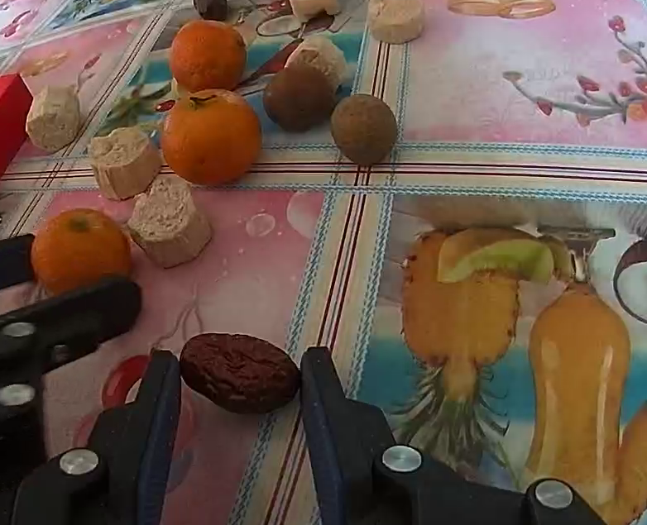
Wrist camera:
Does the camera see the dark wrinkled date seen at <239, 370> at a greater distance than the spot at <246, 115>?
no
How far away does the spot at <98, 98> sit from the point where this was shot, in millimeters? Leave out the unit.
243
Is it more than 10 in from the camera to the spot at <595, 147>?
no
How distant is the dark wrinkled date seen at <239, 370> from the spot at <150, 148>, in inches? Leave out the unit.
4.3
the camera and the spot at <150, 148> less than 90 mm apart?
no
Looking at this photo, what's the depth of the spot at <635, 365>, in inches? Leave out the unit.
4.5
